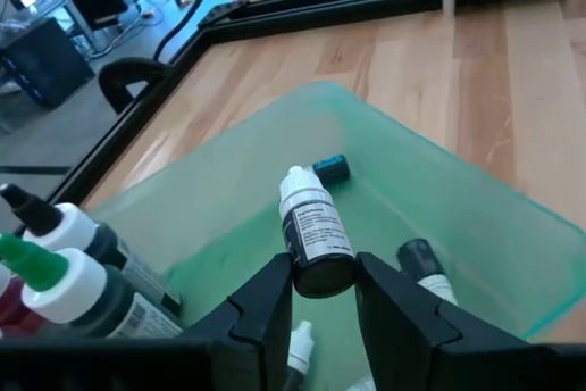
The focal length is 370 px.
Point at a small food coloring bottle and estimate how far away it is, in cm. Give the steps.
Position in the image: (312, 232)
Endpoints: (284, 237), (342, 225)
Apparent span = sqrt((342 - 284)**2 + (237 - 225)**2) = 59 px
Physical span ~ 1.7 cm
Distance = focal length * physical span / apparent span = 370 * 1.7 / 59 = 10.7 cm
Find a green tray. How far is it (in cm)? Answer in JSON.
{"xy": [495, 216], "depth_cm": 15.6}
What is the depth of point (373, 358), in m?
0.09
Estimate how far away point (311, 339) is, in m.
0.19
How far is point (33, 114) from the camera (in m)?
2.82
